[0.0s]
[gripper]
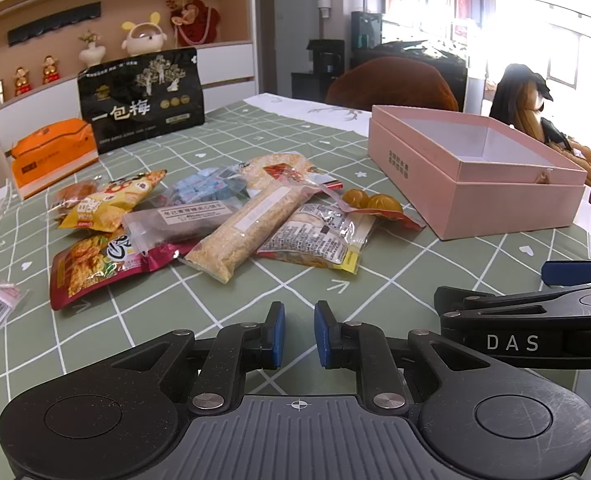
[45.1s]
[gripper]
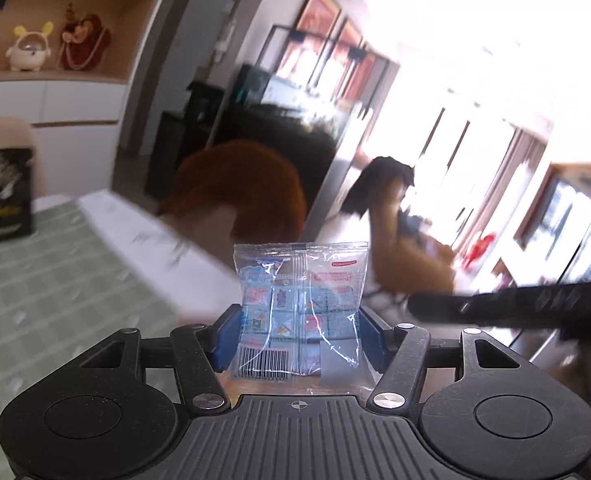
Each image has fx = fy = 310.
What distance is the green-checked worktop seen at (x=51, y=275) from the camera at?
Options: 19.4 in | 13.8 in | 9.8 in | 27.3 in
13.8 in
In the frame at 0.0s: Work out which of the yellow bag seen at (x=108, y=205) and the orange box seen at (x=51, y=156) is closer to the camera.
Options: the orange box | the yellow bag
the yellow bag
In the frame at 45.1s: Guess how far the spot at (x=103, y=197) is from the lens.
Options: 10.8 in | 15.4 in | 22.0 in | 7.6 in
22.0 in
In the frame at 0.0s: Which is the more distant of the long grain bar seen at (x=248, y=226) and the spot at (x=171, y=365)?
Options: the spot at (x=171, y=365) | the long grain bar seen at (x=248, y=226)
the long grain bar seen at (x=248, y=226)
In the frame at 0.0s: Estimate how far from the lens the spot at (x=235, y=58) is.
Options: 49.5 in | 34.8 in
49.5 in
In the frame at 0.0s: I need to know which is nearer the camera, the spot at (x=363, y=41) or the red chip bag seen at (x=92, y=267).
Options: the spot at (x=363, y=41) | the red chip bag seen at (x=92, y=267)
the red chip bag seen at (x=92, y=267)
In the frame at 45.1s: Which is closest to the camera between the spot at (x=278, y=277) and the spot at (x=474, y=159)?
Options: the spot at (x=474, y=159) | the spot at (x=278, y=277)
the spot at (x=278, y=277)
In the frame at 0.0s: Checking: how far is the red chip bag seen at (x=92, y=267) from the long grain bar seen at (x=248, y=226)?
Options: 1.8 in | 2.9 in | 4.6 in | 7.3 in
4.6 in
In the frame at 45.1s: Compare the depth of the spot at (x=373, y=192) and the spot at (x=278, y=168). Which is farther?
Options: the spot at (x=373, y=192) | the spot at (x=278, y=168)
the spot at (x=373, y=192)
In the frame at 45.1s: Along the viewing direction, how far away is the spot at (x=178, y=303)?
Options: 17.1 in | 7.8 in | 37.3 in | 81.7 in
17.1 in
